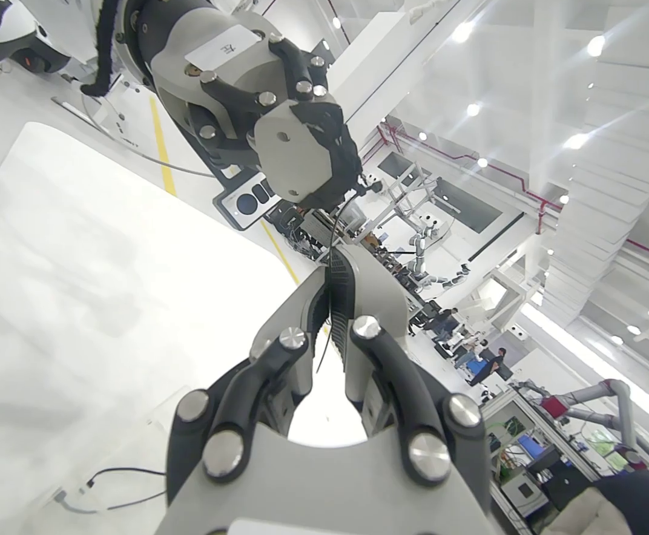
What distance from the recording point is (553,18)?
3.243 meters

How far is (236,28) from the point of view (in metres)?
0.153

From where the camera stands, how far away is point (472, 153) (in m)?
6.194

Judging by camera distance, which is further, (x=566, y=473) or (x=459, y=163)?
(x=459, y=163)

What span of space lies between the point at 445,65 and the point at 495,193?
298.7cm

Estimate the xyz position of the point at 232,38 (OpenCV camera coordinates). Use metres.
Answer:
(-0.052, -0.128, 0.149)

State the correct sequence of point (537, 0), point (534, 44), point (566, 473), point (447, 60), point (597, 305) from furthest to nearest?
point (597, 305) > point (447, 60) > point (534, 44) > point (537, 0) > point (566, 473)

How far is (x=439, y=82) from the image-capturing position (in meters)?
5.400

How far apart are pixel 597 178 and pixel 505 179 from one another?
7.236ft

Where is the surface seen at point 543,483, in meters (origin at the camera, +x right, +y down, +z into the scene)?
(1.975, 1.951, 2.433)

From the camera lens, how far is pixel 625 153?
3.336 m

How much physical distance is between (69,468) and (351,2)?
7777 millimetres

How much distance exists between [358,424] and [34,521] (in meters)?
0.429

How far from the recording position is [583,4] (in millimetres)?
2957

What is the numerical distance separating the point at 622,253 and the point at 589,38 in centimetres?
344.2

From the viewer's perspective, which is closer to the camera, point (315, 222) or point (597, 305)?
point (315, 222)

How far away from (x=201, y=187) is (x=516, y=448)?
4140 mm

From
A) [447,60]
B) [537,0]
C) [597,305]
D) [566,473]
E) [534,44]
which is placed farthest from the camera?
[597,305]

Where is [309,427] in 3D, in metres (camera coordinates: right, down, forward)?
(-0.022, 0.232, 0.394)

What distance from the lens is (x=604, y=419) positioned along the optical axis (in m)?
2.700

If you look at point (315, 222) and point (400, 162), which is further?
point (400, 162)

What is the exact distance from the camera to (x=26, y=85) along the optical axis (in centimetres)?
179.6

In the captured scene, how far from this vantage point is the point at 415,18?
13.109ft
